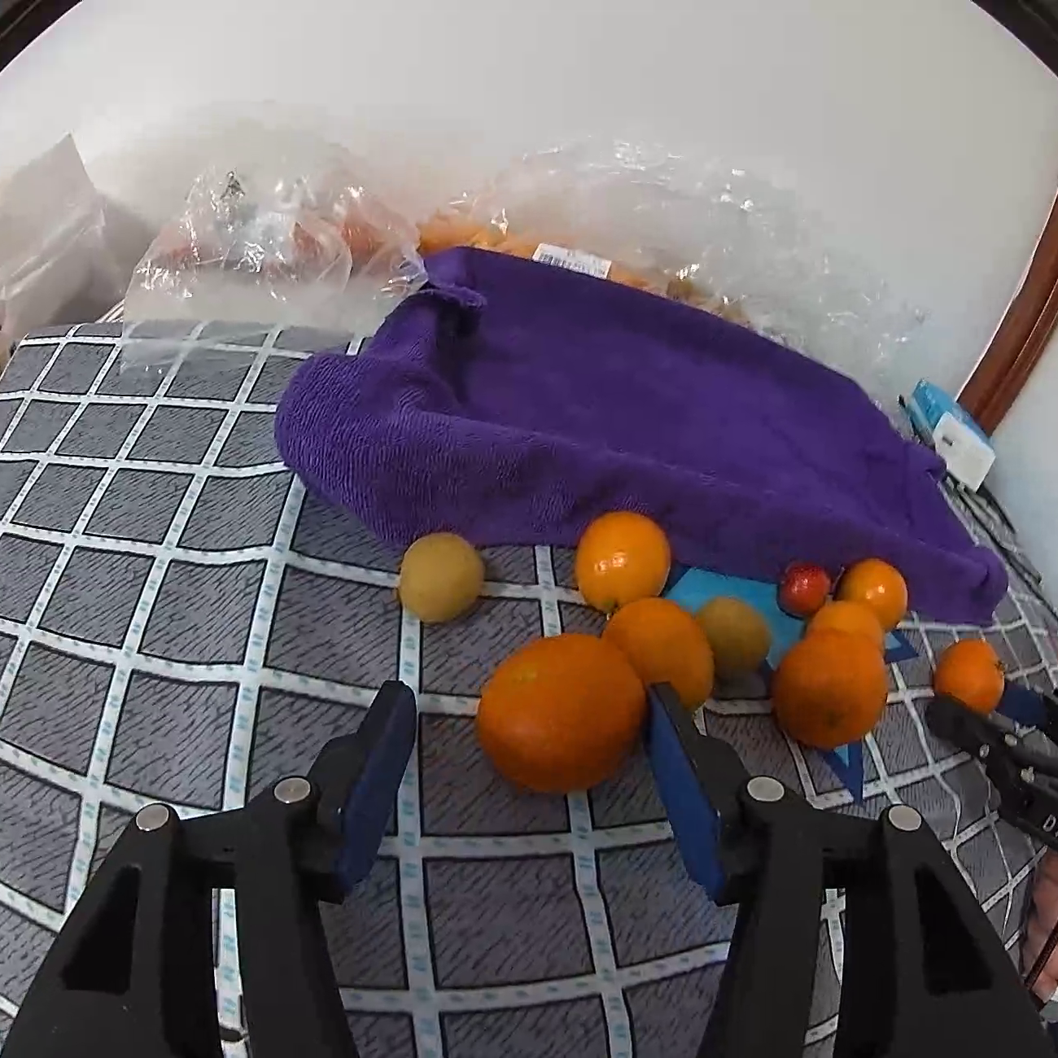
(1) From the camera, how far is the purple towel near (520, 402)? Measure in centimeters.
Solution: 21.8 centimeters
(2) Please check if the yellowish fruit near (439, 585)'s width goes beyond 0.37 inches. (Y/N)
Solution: Y
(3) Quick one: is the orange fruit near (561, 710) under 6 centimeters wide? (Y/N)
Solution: Y
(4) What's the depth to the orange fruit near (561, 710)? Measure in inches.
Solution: 3.9 inches
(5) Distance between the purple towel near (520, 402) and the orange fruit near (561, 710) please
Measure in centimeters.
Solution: 15.8 centimeters
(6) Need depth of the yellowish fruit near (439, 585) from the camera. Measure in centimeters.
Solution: 13.3 centimeters
